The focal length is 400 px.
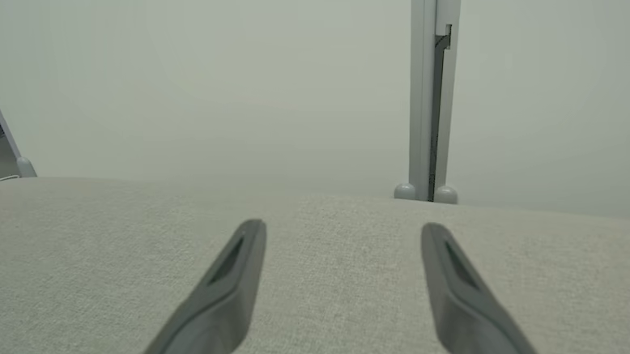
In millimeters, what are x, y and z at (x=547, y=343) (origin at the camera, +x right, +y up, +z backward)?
(135, -96, -210)

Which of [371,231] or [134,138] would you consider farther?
[134,138]

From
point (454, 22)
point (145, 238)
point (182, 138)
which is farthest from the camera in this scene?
point (182, 138)

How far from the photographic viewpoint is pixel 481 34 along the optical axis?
553 millimetres

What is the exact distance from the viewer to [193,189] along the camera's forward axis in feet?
1.56

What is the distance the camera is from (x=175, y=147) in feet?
2.77

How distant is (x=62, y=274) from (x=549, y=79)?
61.3 cm

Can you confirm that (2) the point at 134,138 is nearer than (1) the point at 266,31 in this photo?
No

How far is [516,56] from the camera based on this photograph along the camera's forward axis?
0.55 meters

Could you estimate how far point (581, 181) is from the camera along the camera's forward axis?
1.885 ft

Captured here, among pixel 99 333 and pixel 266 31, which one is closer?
pixel 99 333

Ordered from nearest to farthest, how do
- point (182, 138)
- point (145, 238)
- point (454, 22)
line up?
1. point (145, 238)
2. point (454, 22)
3. point (182, 138)

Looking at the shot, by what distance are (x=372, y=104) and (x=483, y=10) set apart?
208 mm

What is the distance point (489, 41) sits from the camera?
552mm

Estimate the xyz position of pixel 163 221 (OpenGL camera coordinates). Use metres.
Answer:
(-0.149, -0.044, -0.401)

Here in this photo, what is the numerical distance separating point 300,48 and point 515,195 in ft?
1.39

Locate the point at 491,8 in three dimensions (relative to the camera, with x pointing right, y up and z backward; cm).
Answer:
(23.9, 22.9, -53.6)

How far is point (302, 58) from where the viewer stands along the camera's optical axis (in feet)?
2.19

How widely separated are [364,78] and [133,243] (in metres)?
0.43

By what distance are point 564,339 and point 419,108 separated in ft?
1.53

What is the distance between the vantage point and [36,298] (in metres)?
0.30

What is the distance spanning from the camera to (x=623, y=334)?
8.25 inches

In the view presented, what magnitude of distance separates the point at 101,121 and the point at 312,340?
82.4cm
